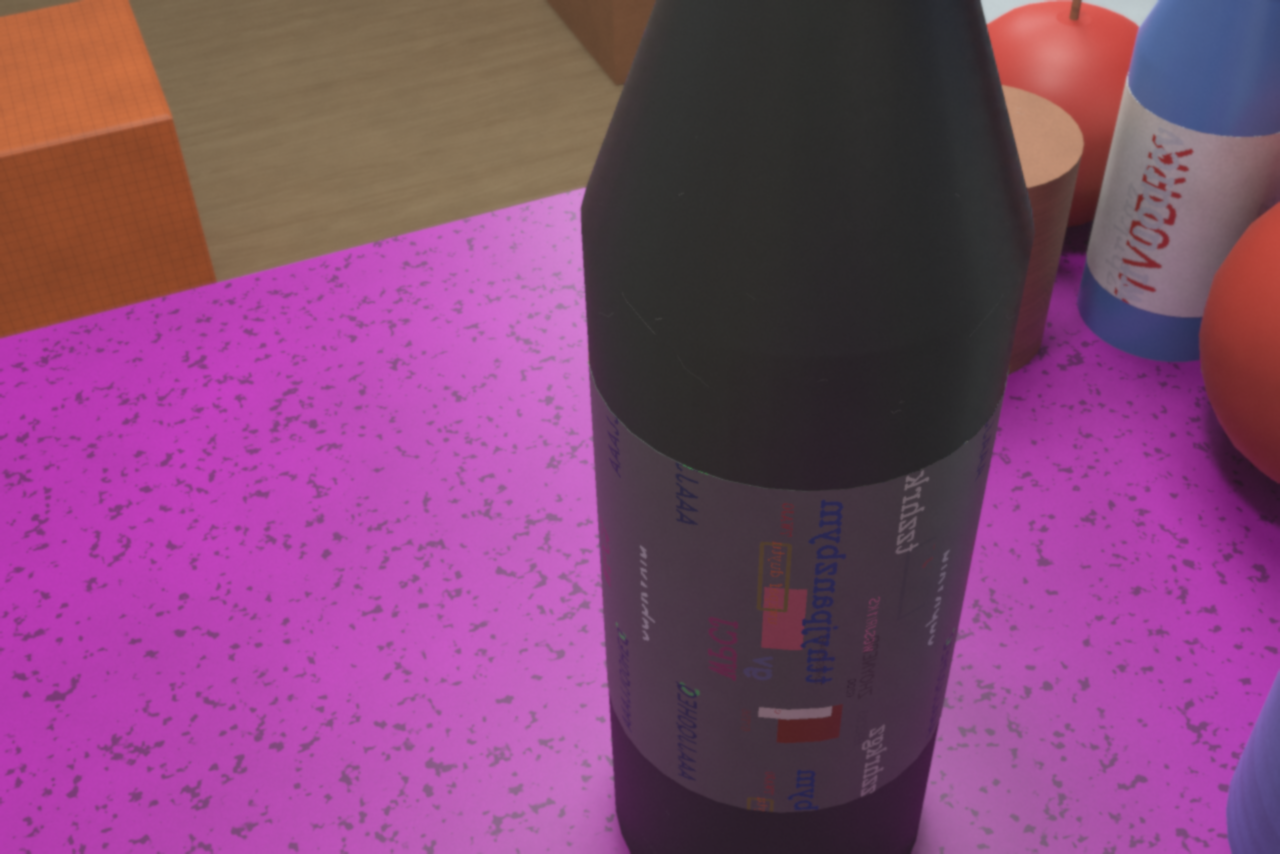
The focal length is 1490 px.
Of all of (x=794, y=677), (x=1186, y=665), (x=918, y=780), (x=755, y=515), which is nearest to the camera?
(x=755, y=515)

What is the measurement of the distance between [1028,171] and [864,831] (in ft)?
0.54

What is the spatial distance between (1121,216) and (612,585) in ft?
0.65

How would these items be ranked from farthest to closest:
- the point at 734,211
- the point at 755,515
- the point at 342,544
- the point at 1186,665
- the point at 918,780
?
the point at 342,544, the point at 1186,665, the point at 918,780, the point at 755,515, the point at 734,211

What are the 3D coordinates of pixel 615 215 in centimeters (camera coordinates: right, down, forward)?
(-0.3, -2.6, 18.5)

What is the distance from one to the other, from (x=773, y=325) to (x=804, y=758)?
87mm

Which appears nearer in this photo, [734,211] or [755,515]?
[734,211]

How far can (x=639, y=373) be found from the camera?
192mm

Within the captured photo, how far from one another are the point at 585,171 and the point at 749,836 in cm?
180.4

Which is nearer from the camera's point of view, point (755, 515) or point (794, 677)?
point (755, 515)

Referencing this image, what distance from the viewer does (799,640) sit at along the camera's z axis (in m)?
0.21

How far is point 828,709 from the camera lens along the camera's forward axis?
0.23 metres

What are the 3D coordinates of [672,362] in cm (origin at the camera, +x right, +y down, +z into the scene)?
(0.4, -0.8, 18.5)

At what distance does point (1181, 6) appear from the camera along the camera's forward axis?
33.3 centimetres

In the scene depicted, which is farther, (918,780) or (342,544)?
(342,544)

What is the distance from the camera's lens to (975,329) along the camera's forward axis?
0.18 metres

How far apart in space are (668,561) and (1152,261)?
0.675 ft

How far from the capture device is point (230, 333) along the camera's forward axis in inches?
15.75

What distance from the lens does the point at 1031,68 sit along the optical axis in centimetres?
38.9

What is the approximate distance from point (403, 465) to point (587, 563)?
0.06 metres

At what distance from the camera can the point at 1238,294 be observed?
1.056 feet

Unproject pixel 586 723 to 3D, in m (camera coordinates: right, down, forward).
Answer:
(-0.011, 0.061, 0.305)

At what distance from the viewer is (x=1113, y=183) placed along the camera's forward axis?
1.205ft
